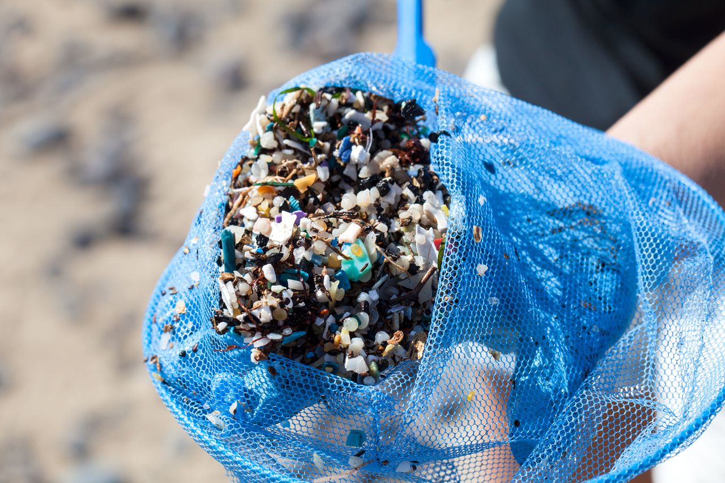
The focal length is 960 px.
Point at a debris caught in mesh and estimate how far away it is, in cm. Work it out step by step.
Position in the image: (333, 233)
Edges: (325, 370), (342, 89)
Apparent span = sqrt((342 - 325)**2 + (370 - 89)**2) = 282 px
True span ~ 8.8 cm
Distance = focal length * true span / apparent span = 960 * 8.8 / 282 = 30.0 cm
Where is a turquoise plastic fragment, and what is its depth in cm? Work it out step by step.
Position in the image: (228, 251)
Edges: (226, 230), (230, 272)
Apparent span = sqrt((230 - 226)**2 + (272 - 230)**2) = 42 px
True span ~ 1.3 cm
Distance = focal length * true span / apparent span = 960 * 1.3 / 42 = 29.7 cm
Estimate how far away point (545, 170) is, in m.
0.326
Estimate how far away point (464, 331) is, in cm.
29.6
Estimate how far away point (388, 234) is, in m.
0.301
